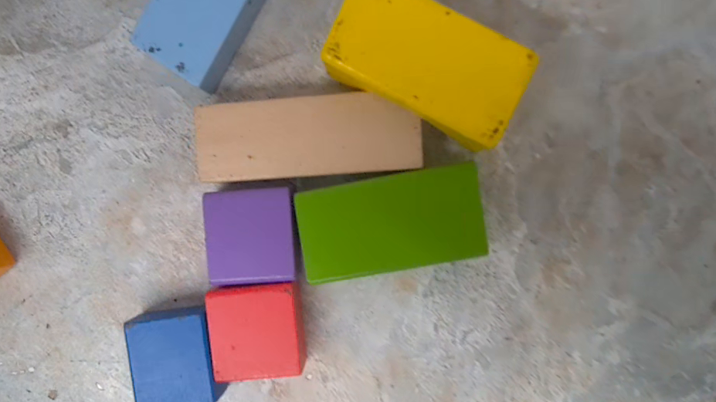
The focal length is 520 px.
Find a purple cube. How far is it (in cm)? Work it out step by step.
Location: (249, 217)
Endpoints: (205, 240), (294, 233)
Span in the image = sqrt((294 - 205)**2 + (240 - 233)**2) = 89 px
True span ~ 3.0 cm
Depth = focal length * true span / span in the image = 520 * 3.0 / 89 = 17.5 cm
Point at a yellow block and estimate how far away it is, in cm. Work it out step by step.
Location: (404, 48)
Endpoints: (336, 15), (515, 107)
Span in the image = sqrt((515 - 336)**2 + (107 - 15)**2) = 201 px
True span ~ 5.8 cm
Depth = focal length * true span / span in the image = 520 * 5.8 / 201 = 15.0 cm
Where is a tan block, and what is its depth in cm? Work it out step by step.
Location: (327, 134)
Endpoints: (195, 145), (420, 127)
Span in the image = sqrt((420 - 195)**2 + (145 - 127)**2) = 226 px
True span ~ 7.5 cm
Depth = focal length * true span / span in the image = 520 * 7.5 / 226 = 17.3 cm
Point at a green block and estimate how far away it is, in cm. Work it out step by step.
Location: (384, 224)
Endpoints: (300, 238), (482, 207)
Span in the image = sqrt((482 - 300)**2 + (238 - 207)**2) = 185 px
True span ~ 6.0 cm
Depth = focal length * true span / span in the image = 520 * 6.0 / 185 = 16.9 cm
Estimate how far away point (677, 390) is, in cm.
17.9
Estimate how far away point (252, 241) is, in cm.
17.4
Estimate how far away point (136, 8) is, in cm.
18.8
